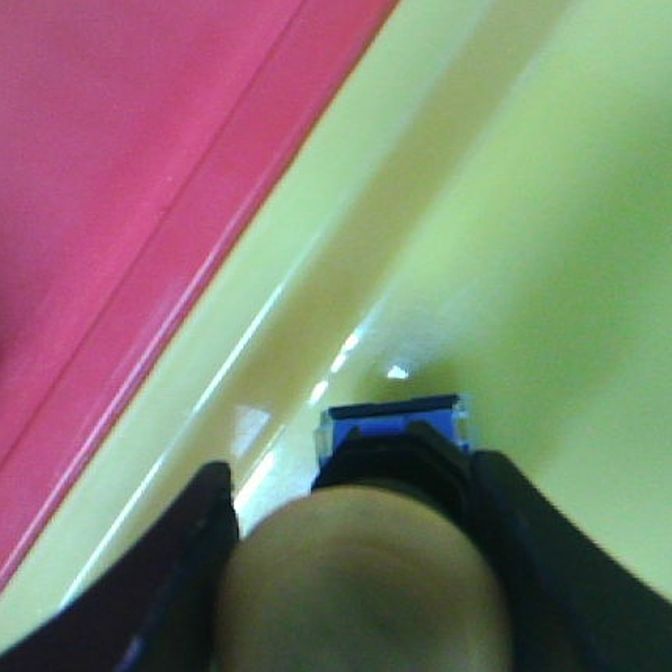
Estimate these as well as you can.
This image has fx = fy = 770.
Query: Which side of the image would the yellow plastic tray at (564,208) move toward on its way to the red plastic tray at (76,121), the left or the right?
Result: Left.
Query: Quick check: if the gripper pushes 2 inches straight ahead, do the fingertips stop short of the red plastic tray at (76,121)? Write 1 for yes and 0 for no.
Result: 1
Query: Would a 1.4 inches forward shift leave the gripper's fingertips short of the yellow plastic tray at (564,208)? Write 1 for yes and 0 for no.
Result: 1
